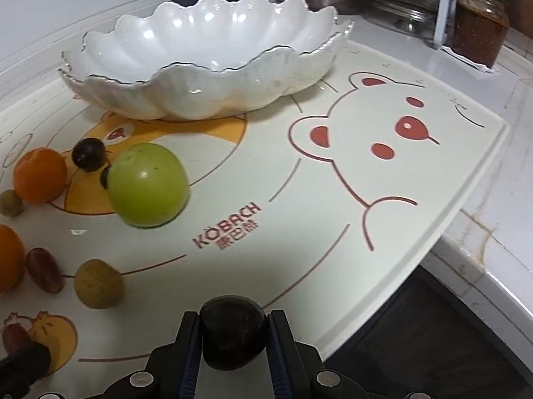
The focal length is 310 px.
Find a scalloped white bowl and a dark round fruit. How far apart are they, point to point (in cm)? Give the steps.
Scalloped white bowl: pixel (203, 56), depth ≈ 32.5 cm
Dark round fruit: pixel (232, 338), depth ≈ 10.6 cm
Gap in the image plane ≈ 25.3 cm
Depth gap = 32.5 − 10.6 = 21.9 cm
Straight-line distance = √(gap in the image plane² + depth gap²) = √(25.3² + 21.9²) = 33.5 cm
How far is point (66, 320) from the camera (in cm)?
15.4
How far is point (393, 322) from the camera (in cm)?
29.1
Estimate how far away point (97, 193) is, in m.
0.212
